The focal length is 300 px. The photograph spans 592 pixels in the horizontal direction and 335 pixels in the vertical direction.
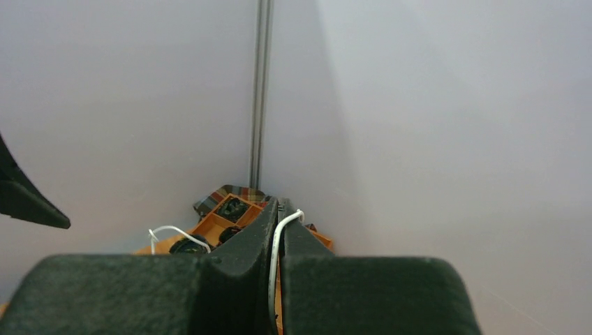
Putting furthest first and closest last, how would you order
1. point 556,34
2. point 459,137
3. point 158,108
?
1. point 158,108
2. point 459,137
3. point 556,34

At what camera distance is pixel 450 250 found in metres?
0.569

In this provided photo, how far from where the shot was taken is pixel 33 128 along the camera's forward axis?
0.587 m

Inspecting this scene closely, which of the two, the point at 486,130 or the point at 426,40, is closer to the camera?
the point at 486,130

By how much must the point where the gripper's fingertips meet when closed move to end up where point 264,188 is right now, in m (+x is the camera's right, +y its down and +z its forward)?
(-0.093, 0.057, 0.881)

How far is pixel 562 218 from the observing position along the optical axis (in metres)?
0.427

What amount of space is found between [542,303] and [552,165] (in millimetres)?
227

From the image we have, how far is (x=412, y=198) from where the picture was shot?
0.604 meters

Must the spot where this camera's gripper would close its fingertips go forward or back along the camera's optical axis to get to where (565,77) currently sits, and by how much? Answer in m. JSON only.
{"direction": "forward", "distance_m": 0.238}

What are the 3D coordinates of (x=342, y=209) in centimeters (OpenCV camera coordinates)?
(12.5, 11.0, 76.7)

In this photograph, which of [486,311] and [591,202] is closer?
[591,202]

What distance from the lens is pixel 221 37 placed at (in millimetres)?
751

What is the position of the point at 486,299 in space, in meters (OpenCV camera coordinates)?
(0.350, 0.241, 0.537)

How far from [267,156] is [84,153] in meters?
0.487

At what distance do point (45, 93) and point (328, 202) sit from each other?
2.162ft

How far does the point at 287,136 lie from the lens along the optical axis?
0.859 m

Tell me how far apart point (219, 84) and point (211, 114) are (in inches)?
3.44

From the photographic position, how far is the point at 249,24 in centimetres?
78.4

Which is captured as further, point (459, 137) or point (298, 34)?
point (298, 34)

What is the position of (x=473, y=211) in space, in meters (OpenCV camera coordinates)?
(0.314, 0.080, 0.518)

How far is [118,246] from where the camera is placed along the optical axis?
0.827 meters

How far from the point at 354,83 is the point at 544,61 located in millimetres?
323

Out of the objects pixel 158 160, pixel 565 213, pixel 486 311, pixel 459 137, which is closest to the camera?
pixel 565 213

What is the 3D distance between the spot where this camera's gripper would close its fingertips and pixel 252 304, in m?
0.095

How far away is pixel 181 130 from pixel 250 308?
80.3 cm

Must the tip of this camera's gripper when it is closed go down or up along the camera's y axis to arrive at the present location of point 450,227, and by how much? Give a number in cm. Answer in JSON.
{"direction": "down", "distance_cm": 9.5}

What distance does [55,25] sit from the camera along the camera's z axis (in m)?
0.540
